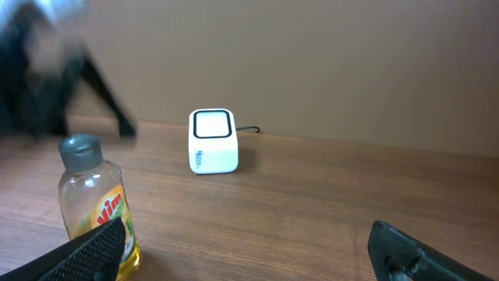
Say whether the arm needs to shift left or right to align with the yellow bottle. left
